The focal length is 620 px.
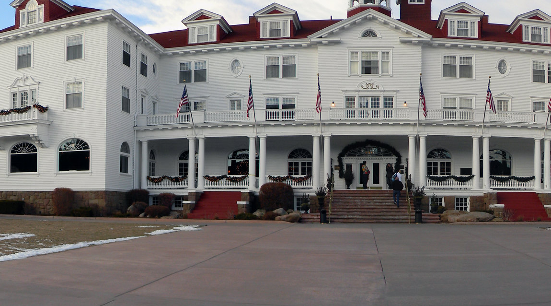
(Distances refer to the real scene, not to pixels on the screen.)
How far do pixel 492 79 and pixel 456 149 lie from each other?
5337 millimetres

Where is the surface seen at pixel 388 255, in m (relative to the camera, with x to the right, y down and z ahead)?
(2.72, 2.45, 14.87)

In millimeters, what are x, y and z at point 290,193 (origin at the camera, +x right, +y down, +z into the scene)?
(851, 2180, 34468)

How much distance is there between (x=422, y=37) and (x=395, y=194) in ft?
39.4

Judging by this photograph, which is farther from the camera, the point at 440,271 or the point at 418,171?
the point at 418,171

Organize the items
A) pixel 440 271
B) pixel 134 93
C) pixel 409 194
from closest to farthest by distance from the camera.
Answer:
pixel 440 271, pixel 409 194, pixel 134 93

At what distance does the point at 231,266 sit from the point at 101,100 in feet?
85.4

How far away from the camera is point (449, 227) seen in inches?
1016

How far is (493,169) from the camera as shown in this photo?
39.5 metres

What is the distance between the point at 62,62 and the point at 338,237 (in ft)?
81.4

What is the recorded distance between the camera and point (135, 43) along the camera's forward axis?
1580 inches

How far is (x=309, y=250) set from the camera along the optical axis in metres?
15.8

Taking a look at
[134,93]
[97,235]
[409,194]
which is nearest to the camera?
[97,235]

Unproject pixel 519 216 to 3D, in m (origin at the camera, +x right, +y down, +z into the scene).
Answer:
(13.03, 3.40, 32.28)

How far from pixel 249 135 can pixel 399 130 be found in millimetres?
8822

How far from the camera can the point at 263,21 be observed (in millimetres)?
42798

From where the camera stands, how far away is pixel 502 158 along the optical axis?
39.7 m

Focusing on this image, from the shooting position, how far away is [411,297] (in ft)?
31.3

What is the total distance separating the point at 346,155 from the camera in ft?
130

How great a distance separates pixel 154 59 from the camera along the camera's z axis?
43.1 meters

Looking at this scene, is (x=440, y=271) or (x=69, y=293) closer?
(x=69, y=293)

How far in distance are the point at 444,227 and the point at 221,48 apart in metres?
21.8

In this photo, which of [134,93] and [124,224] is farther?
[134,93]
